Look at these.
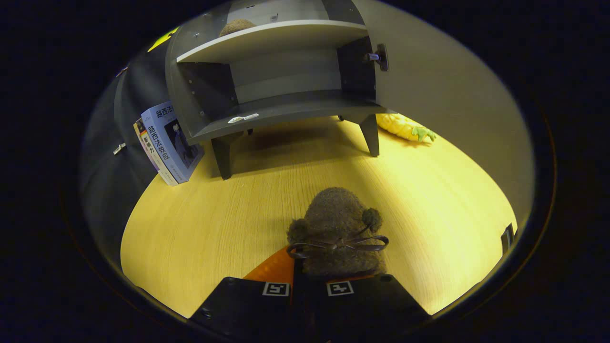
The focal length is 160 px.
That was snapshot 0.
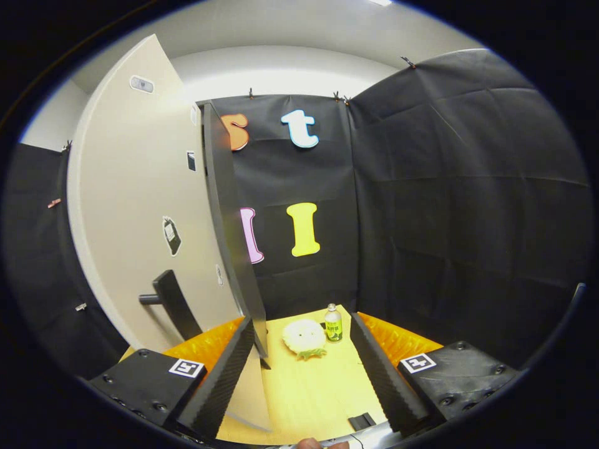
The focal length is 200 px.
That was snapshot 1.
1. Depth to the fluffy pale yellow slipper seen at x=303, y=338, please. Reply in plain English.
The fluffy pale yellow slipper seen at x=303, y=338 sits about 60.5 centimetres away.
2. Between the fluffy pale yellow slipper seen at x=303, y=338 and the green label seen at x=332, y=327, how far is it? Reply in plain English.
11.5 centimetres
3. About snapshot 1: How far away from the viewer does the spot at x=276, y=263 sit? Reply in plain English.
Roughly 103.6 centimetres from the viewpoint.
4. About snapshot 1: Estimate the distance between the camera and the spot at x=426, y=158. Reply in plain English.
The spot at x=426, y=158 sits about 68.6 centimetres away.
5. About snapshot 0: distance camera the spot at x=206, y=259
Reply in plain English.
Somewhere near 17.8 centimetres.
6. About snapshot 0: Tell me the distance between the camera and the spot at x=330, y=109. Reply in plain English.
It's roughly 24.1 centimetres from the lens.
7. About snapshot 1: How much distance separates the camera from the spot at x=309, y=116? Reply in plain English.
Its depth is about 100.6 centimetres.
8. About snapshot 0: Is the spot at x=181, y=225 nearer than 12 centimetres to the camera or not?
no
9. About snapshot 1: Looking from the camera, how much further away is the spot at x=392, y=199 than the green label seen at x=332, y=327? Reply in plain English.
Just about 26.7 centimetres.
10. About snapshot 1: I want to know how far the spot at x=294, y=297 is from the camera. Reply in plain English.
Approximately 108.3 centimetres.
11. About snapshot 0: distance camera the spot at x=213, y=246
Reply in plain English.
I'd estimate 19.9 centimetres.
